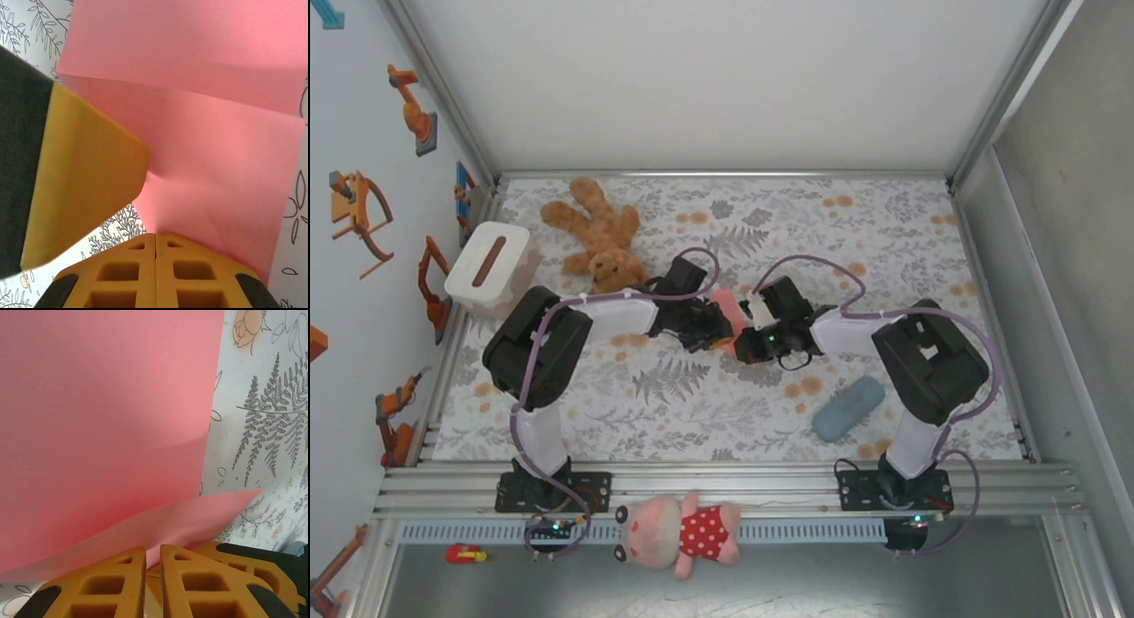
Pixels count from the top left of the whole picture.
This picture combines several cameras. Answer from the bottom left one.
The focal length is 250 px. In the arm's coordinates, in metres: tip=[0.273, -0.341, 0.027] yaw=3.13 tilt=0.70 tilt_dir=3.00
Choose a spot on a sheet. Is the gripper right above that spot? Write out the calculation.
Sheet: pixel (74, 425)
Going straight down, the gripper lands at: (149, 554)
Error right in the picture ≈ -0.016 m
Error up in the picture ≈ 0.053 m
Picture right, in the arm's axes = (cos(yaw), sin(yaw)) = (cos(3.13), sin(3.13)) = (-1.000, 0.012)
Picture up, in the arm's axes = (-sin(yaw), cos(yaw)) = (-0.012, -1.000)
Move = error right × picture right + error up × picture up = -0.016 × (-1.000, 0.012) + 0.053 × (-0.012, -1.000) = (0.015, -0.053) m
Goal = tip + move = (0.273, -0.341) + (0.015, -0.053) = (0.288, -0.394) m
Distance to move = √(0.015² + (-0.053)²) = 0.055 m
Lined up (within 0.02 m)? 0.055 ≥ 0.02, so no
